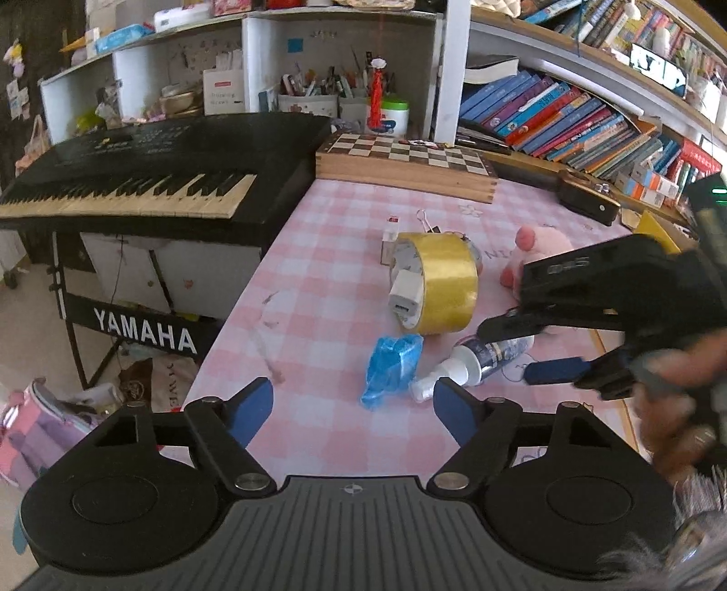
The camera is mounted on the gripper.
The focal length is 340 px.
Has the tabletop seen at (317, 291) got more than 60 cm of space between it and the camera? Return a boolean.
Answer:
False
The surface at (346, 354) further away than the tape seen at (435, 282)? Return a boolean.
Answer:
True
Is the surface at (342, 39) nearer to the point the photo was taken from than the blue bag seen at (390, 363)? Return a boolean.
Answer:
False
